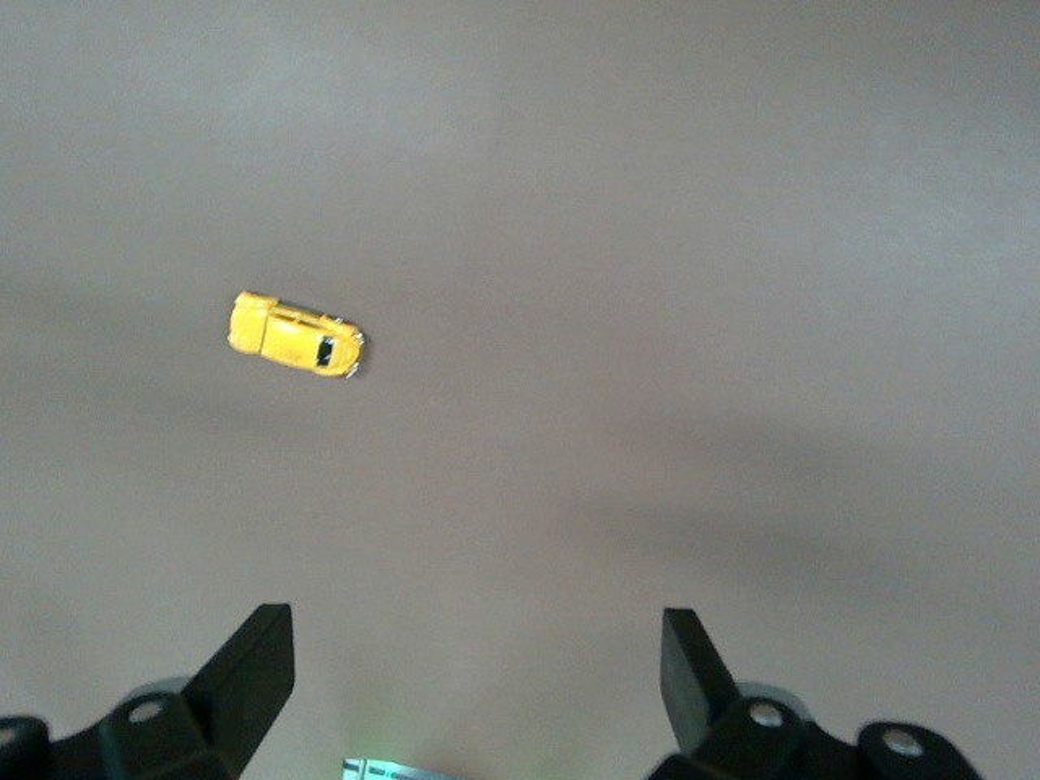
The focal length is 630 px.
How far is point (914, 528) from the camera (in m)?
0.532
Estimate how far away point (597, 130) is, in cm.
47.1
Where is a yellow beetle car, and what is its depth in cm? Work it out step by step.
Pixel: (290, 333)
Edge pixels: (232, 317), (363, 355)
Size in pixels = sqrt((363 - 232)^2 + (355 - 317)^2) = 136 px
Physical size ≈ 10.4 cm
Depth = focal length * physical size / size in pixels = 630 * 10.4 / 136 = 48.2 cm
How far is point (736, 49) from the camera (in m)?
0.454
